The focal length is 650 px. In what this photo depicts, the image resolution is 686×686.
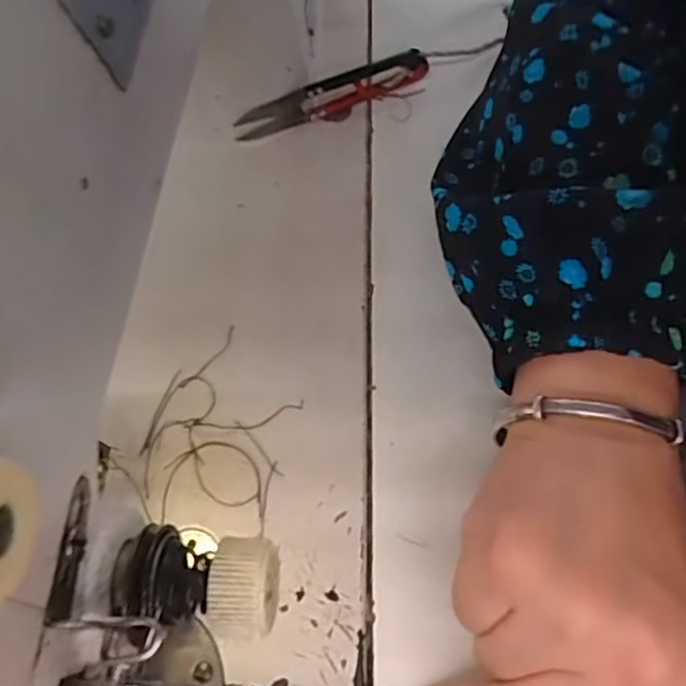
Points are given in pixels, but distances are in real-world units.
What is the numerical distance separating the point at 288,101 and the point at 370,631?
0.815ft

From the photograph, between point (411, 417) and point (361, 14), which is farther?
point (361, 14)

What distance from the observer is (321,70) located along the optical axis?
353mm

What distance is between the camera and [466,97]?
1.171 feet

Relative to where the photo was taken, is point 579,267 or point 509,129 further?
point 509,129

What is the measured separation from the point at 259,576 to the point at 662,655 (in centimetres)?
10.8

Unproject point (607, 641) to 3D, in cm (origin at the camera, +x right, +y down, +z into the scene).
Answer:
(6.8, 7.7, 17.1)

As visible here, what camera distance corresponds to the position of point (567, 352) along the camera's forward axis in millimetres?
220

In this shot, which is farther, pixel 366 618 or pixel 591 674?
pixel 366 618

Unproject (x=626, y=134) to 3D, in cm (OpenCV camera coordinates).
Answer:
(10.6, -7.8, 24.3)

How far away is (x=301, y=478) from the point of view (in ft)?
0.898

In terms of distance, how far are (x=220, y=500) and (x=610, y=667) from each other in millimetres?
158

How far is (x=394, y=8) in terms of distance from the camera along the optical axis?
1.220 ft

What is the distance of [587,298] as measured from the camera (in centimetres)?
22.3

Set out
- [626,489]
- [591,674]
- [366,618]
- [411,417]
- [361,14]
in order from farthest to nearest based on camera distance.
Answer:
[361,14]
[411,417]
[366,618]
[626,489]
[591,674]

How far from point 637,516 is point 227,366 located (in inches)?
6.98

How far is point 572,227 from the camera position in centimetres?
22.0

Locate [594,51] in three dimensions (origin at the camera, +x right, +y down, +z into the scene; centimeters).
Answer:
(9.8, -11.3, 25.0)

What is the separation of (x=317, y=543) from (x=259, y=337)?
9.7 centimetres

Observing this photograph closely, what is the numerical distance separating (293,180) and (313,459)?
0.490ft

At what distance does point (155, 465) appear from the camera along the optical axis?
11.06 inches

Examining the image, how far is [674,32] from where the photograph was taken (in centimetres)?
25.2

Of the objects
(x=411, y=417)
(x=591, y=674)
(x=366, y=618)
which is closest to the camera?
(x=591, y=674)
